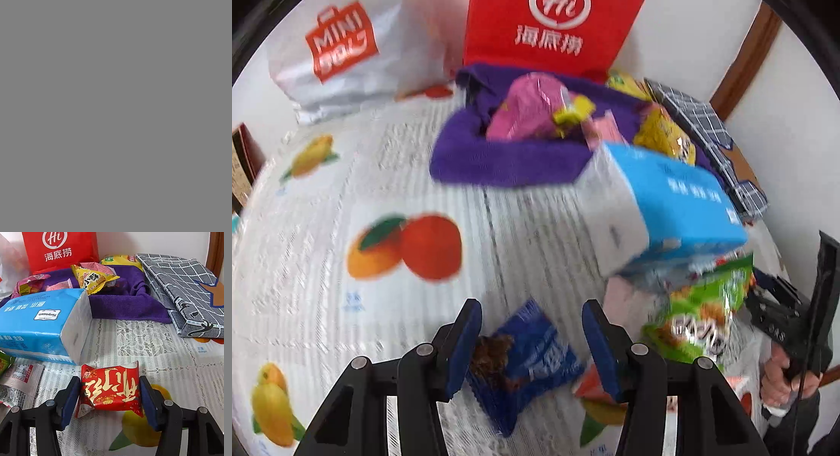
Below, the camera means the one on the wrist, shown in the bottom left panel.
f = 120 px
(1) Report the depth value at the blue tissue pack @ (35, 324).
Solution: 0.100 metres
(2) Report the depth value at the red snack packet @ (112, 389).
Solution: 0.097 metres
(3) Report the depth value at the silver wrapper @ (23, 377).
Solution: 0.107 metres
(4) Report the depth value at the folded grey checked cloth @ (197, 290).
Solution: 0.232 metres
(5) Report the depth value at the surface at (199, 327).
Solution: 0.136 metres
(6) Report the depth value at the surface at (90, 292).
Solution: 0.178 metres
